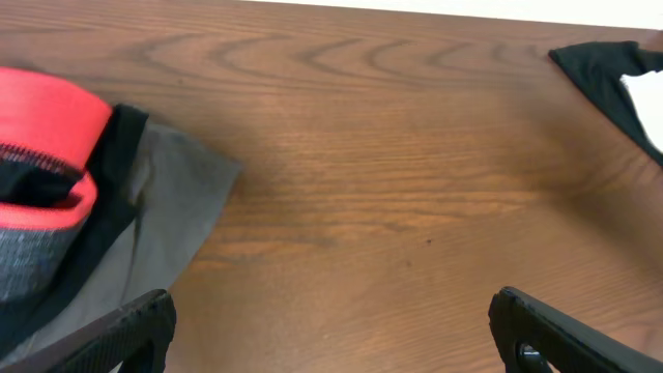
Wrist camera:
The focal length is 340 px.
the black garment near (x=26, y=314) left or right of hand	left
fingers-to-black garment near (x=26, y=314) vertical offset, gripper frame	down 2.5 inches
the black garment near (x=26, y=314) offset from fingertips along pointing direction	2.2 inches
